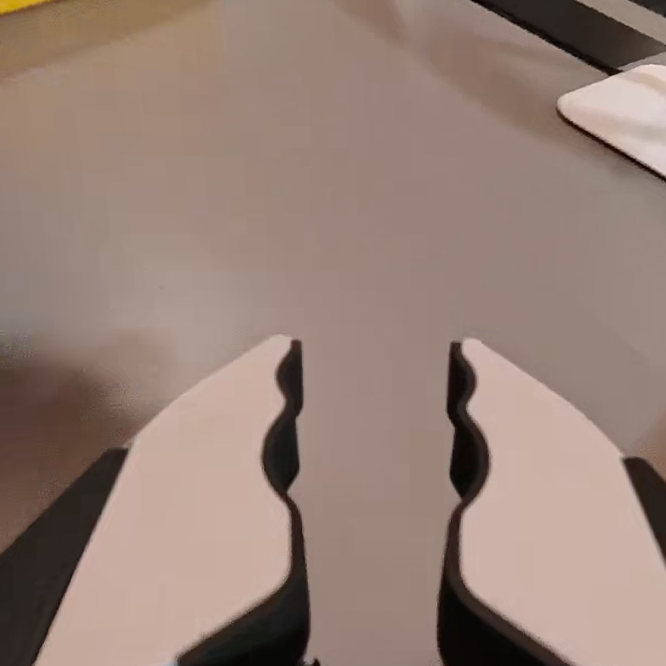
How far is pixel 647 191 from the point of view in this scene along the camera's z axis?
0.38 m

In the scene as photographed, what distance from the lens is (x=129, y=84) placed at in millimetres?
406

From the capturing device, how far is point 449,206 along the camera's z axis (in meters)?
0.35

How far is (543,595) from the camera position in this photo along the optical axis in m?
0.07

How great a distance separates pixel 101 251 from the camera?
0.973 ft

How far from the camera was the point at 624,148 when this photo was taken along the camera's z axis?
408 mm

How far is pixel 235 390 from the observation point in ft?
0.36

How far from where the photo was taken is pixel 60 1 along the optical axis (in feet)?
1.56

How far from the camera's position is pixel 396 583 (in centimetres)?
19.6
